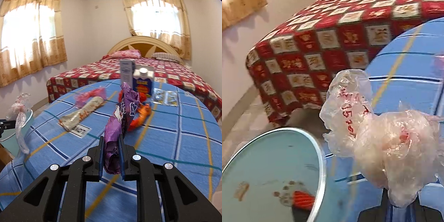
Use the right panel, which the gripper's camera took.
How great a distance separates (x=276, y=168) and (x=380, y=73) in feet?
0.791

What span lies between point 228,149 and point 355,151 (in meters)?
1.660

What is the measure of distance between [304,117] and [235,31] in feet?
3.712

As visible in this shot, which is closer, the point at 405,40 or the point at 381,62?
the point at 381,62

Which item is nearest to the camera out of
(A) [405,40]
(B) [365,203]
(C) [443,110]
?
(B) [365,203]

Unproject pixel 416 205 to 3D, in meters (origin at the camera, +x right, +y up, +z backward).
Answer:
(0.036, -0.043, -0.085)

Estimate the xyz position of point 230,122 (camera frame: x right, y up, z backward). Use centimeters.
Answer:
(-90.5, -6.3, -174.1)

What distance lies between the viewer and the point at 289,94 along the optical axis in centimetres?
109.9

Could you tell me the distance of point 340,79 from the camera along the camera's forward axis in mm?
146

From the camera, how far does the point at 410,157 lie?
9.1 cm

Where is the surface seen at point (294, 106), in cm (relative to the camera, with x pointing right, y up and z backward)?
(-20.7, 2.7, -115.0)

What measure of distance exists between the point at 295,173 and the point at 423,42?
335 millimetres

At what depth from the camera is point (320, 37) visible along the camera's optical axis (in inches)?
31.18

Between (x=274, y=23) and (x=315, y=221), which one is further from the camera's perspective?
(x=274, y=23)

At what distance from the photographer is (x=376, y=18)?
25.68 inches

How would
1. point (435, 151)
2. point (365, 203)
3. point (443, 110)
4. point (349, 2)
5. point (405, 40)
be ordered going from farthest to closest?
point (349, 2) → point (405, 40) → point (443, 110) → point (365, 203) → point (435, 151)

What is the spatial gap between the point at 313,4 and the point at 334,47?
0.692m

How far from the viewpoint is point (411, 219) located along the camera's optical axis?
78 mm

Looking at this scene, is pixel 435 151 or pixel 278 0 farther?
pixel 278 0

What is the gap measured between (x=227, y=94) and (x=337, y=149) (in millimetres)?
1868

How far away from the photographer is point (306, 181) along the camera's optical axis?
39.5cm

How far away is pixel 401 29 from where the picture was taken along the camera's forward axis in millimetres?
639

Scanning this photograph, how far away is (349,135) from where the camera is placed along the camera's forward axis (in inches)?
4.85
